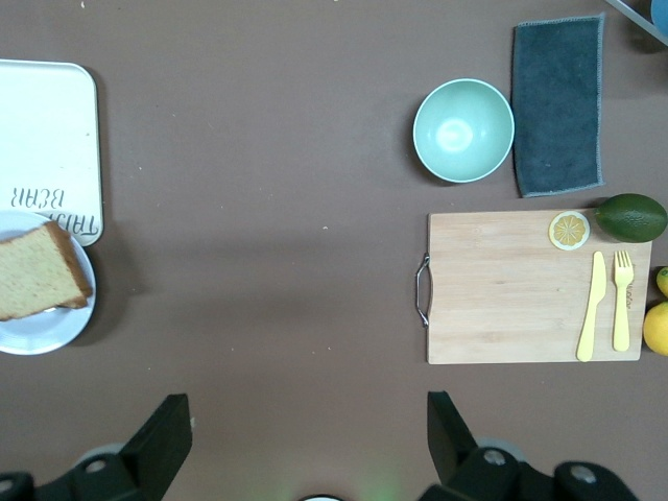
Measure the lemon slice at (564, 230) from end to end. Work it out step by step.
Real size ≈ 5.8 cm
Opposite edges: (549, 230), (589, 230)
Apparent size = 589 - 549 = 40 px
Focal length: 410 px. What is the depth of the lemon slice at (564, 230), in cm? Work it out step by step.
Distance from the camera = focal length × real size / apparent size = 410 × 5.8 / 40 = 59.5 cm
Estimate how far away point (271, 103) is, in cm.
58.3
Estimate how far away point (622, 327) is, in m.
0.616
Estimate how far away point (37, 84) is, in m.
0.582
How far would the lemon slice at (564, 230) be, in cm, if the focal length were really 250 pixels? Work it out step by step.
Distance from the camera = focal length × real size / apparent size = 250 × 5.8 / 40 = 36.2 cm
